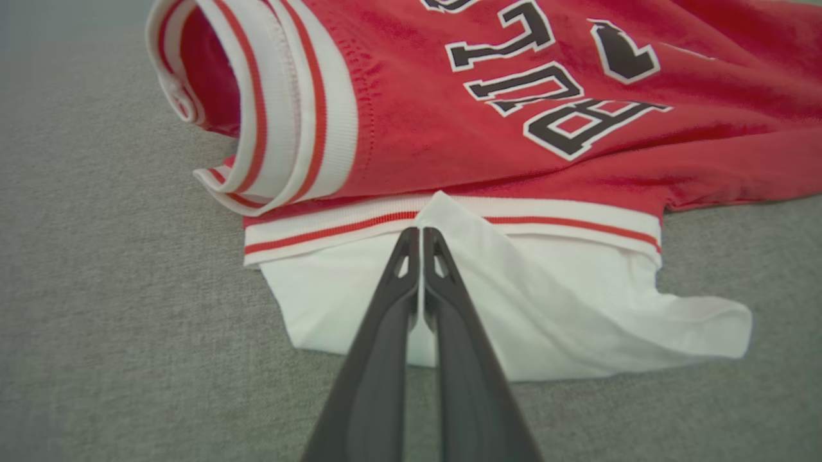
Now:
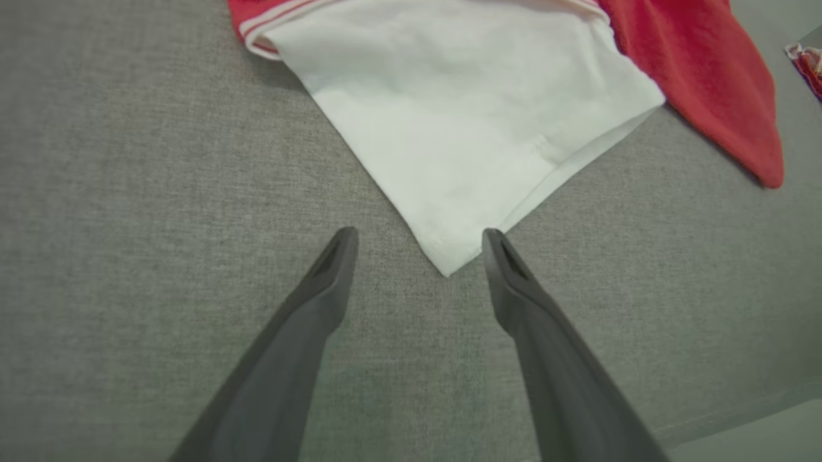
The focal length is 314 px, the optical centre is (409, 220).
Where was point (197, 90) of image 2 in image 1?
[154, 434]
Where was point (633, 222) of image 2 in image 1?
[740, 422]
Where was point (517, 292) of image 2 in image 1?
on the gripper
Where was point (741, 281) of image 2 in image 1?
out of view
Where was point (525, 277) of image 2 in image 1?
on the gripper
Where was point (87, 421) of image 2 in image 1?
out of view
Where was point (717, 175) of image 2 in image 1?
out of view
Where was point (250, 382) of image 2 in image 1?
on the gripper
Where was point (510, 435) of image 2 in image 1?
out of view
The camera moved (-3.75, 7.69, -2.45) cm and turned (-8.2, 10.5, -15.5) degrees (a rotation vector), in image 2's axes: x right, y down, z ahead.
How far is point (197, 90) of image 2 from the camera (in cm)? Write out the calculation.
Match in image 1: (154, 434)
Lens distortion: too large to triangulate
Depth by eye ≈ 11.1 cm
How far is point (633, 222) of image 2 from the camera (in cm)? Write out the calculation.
Match in image 1: (740, 422)
Lens distortion: too large to triangulate
Depth by eye ≈ 15.1 cm
